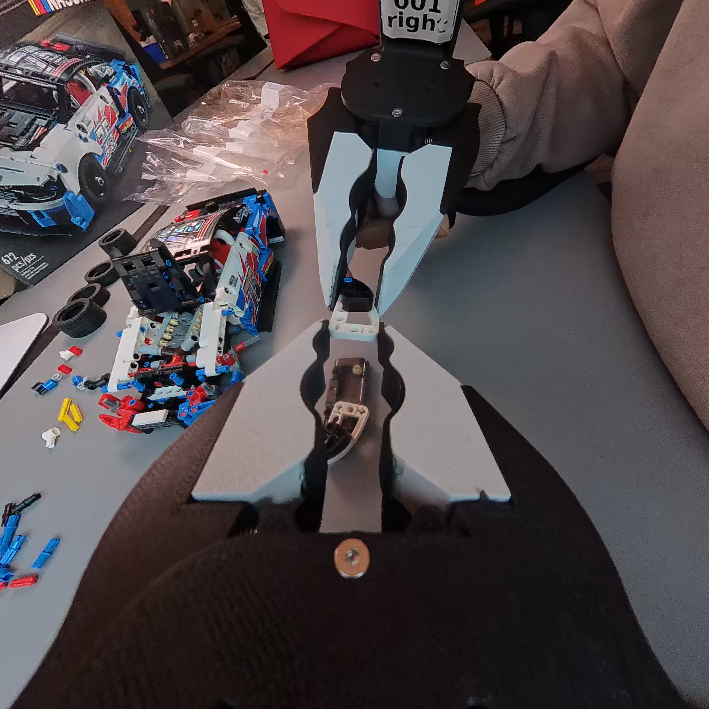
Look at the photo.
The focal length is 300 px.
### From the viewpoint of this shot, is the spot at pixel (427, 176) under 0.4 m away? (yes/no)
Yes.

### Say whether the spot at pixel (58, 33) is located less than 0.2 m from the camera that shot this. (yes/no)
No.

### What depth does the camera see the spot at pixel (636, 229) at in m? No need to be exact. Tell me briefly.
The depth is 0.20 m.

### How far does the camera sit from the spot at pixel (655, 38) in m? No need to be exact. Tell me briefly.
It's roughly 0.22 m from the lens.

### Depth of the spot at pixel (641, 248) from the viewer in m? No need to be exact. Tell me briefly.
Close to 0.19 m.

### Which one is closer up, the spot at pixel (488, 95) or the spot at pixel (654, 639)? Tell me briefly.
Pretty sure it's the spot at pixel (654, 639).

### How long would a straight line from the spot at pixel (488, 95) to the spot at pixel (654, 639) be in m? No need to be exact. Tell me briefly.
Straight line: 0.34 m.

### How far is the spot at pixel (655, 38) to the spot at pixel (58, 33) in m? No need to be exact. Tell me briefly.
It comes to 0.69 m.

